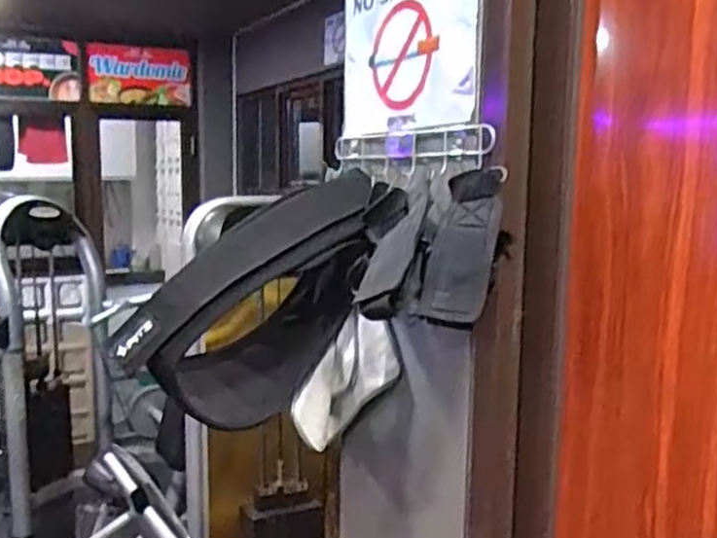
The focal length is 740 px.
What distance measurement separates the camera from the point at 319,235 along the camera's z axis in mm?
943

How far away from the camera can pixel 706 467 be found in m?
0.703

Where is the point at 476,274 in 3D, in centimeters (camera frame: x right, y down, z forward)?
(11.8, 0.6, 77.2)

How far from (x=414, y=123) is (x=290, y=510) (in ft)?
5.254

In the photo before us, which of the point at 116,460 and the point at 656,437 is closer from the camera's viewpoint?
the point at 656,437

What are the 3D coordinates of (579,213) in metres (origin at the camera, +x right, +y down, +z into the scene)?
(0.233, -0.059, 0.827)

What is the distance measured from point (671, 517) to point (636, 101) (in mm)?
400

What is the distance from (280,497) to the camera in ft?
7.368

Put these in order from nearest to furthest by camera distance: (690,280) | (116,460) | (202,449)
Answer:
(690,280)
(116,460)
(202,449)

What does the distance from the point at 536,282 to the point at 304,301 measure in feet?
1.213

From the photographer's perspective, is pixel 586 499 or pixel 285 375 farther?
pixel 285 375

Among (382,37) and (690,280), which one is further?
(382,37)

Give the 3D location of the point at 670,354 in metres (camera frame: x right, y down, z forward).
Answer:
(0.290, 0.081, 0.731)

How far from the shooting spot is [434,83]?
91.7 centimetres

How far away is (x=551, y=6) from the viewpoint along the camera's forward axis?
82.6cm

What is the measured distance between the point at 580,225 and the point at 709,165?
154 millimetres

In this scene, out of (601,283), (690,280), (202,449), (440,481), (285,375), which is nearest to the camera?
(690,280)

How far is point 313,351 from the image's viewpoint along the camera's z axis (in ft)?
3.570

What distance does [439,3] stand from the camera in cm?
90.3

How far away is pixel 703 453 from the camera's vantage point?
0.705 meters

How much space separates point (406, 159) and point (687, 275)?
37.0 cm

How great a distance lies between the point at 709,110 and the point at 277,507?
187.3 centimetres

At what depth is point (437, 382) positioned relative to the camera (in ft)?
3.097
